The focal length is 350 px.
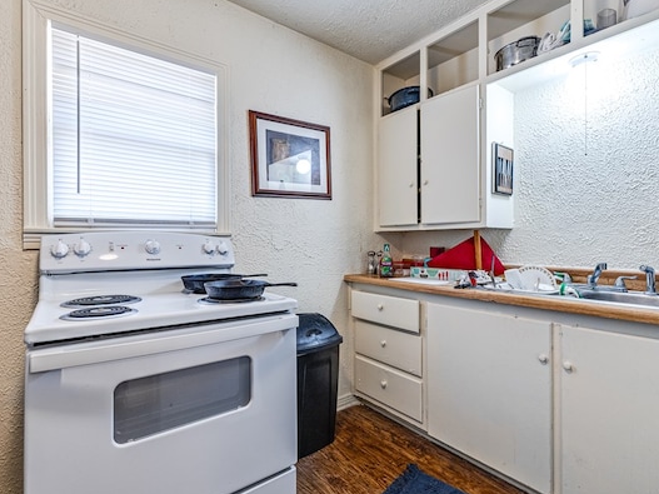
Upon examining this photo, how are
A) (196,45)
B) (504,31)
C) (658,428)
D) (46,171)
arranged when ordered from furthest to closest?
(504,31) → (196,45) → (46,171) → (658,428)

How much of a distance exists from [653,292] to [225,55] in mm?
2269

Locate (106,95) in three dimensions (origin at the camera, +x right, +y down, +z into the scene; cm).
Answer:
(-99, -67, 151)

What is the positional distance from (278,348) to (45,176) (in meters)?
1.15

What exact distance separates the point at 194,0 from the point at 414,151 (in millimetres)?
1460

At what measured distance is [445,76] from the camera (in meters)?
2.43

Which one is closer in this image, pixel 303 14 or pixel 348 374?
pixel 303 14

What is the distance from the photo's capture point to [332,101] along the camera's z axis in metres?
2.28

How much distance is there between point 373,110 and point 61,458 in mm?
2460

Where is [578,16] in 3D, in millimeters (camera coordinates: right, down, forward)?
(1089, -1010, 1562)

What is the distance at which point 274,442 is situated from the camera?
1.16 meters

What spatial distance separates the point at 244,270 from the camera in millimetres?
1871

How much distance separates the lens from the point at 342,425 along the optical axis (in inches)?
80.7

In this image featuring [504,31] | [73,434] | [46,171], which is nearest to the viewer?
[73,434]

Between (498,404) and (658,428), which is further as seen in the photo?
(498,404)

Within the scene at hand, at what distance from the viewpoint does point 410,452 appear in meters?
1.78

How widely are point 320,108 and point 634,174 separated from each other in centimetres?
166

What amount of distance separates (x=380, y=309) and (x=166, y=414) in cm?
134

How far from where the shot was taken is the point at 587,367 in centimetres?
128

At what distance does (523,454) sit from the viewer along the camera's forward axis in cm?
145

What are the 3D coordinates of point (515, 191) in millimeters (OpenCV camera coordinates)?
(1082, -321, 2066)

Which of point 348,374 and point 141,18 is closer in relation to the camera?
point 141,18

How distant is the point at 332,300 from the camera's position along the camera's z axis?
2.28 meters
